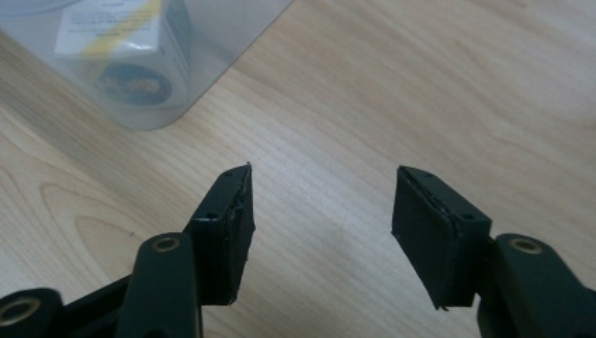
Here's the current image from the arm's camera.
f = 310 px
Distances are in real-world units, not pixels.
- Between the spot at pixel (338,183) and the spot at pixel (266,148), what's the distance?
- 1.7 inches
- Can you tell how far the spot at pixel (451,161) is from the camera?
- 6.8 inches
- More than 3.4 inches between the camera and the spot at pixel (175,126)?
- yes
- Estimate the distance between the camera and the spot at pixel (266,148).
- 6.8 inches
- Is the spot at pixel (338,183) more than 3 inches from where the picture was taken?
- yes
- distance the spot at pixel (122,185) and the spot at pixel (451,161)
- 7.2 inches
